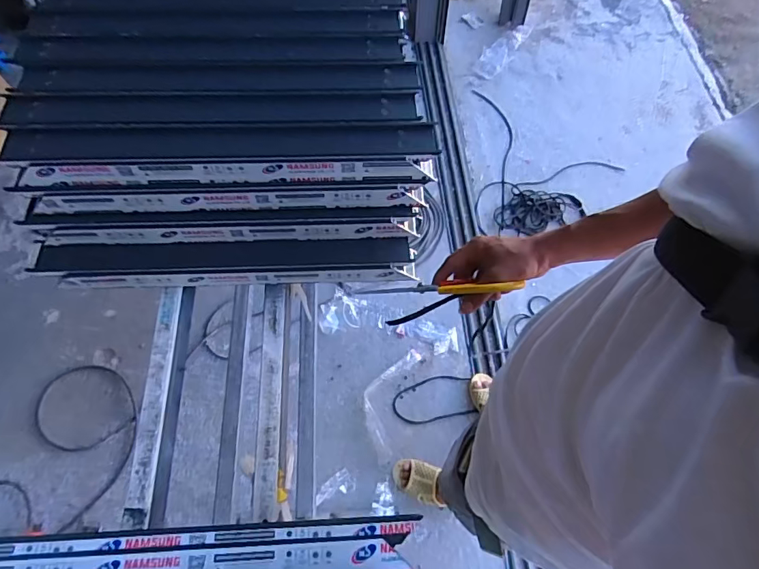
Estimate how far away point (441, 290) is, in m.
0.59
